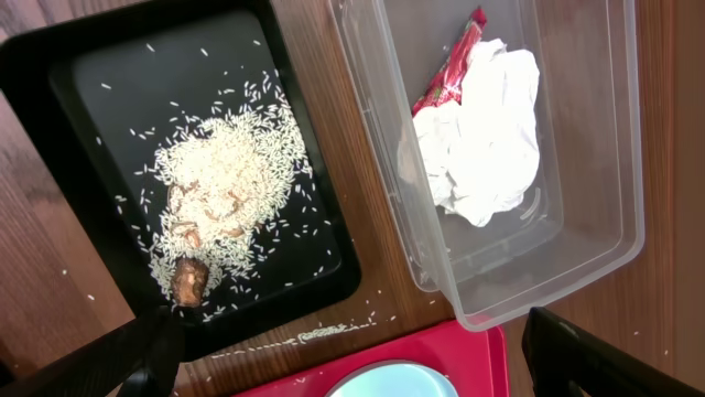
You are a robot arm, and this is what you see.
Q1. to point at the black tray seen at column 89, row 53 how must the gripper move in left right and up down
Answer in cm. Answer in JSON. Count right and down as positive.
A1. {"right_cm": -19.9, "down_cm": -5.3}

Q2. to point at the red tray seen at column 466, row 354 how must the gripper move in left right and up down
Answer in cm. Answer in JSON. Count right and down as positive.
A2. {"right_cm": 13.7, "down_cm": 28.3}

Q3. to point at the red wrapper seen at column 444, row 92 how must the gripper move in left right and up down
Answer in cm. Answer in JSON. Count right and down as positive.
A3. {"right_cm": 8.1, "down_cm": -1.8}

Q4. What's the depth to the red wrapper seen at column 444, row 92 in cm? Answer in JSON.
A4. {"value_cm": 31.5}

